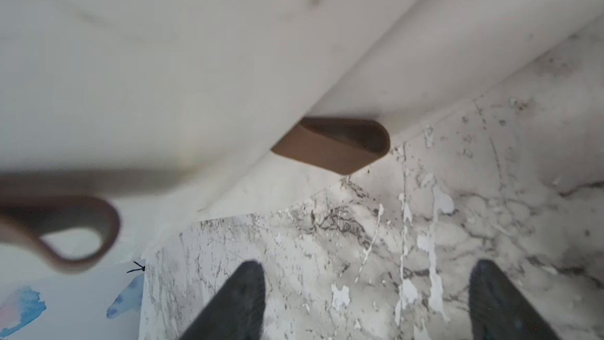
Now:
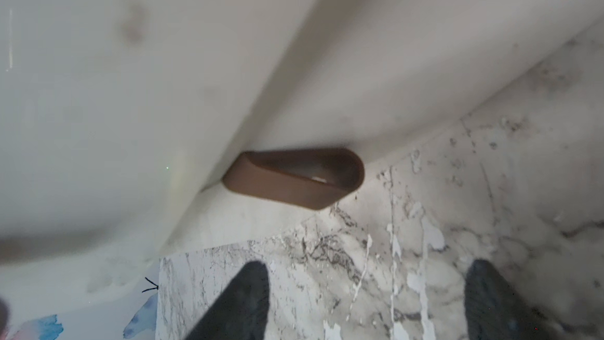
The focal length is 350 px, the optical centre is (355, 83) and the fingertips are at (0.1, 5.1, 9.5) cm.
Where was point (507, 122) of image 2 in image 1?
[515, 102]
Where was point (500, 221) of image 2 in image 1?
[506, 186]
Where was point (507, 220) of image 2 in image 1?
[512, 185]
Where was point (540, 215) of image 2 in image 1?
[541, 179]
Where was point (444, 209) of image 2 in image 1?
[454, 178]
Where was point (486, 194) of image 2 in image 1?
[494, 163]
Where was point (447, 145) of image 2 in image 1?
[459, 122]
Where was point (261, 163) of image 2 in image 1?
[310, 127]
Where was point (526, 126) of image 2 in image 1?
[532, 105]
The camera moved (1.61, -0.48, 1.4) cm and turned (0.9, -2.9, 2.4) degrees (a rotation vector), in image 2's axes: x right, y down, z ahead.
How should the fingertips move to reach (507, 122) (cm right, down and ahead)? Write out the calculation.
Same point in image 1: (515, 102)
Lens distortion: small
With the camera's turn undone = (515, 102) rotated by (-0.9, 2.9, -2.4) degrees = (538, 101)
Parallax in x = 538 − 507 = 31 px
Pixels from centre = 538 − 355 = 183 px
Depth = (focal length × move right − pixels from centre × move ahead) ÷ parallax = (350 × 1.61 − 183 × 1.4) ÷ 31 = (563.5 − 256.2) ÷ 31 = 307.3 ÷ 31 = 9.9 cm
Right of the camera = (x − centre x) × depth ÷ focal length = (507 − 355) × 9.9 ÷ 350 = 4.3 cm
Down from the camera = (y − centre y) × depth ÷ focal length = (122 − 83) × 9.9 ÷ 350 = 1.1 cm
Offset = (right, down, depth) − fingertips = (4.3, 1.1, 9.9) − (0.1, 5.1, 9.5) = (4.2, -4.0, 0.4) cm
Between the fingers? no
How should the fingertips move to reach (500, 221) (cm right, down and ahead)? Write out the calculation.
Same point in image 1: (506, 186)
Lens distortion: small
With the camera's turn undone = (506, 186) rotated by (-0.9, 2.9, -2.4) degrees = (533, 188)
Parallax in x = 533 − 500 = 33 px
Pixels from centre = 533 − 355 = 178 px
Depth = (focal length × move right − pixels from centre × move ahead) ÷ parallax = (350 × 1.61 − 178 × 1.4) ÷ 33 = (563.5 − 249.2) ÷ 33 = 314.3 ÷ 33 = 9.5 cm
Right of the camera ≈ 3.9 cm
Down from the camera ≈ 3.5 cm
Offset = (right, down, depth) − fingertips = (3.9, 3.5, 9.5) − (0.1, 5.1, 9.5) = (3.8, -1.6, 0.0) cm
Between the fingers? maybe
